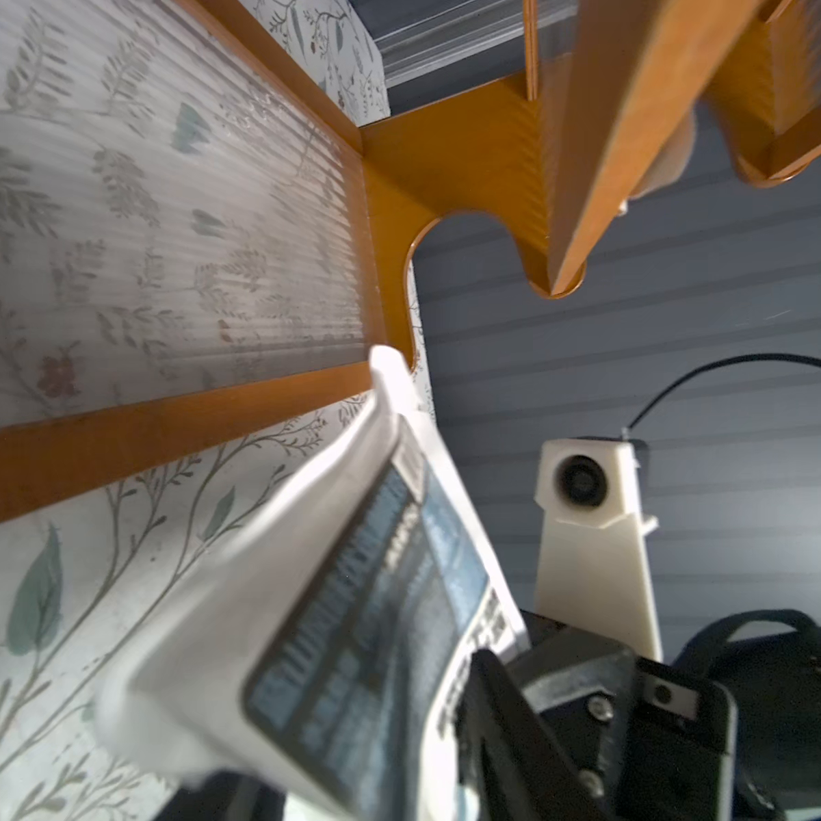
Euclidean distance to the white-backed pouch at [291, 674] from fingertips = 3 cm
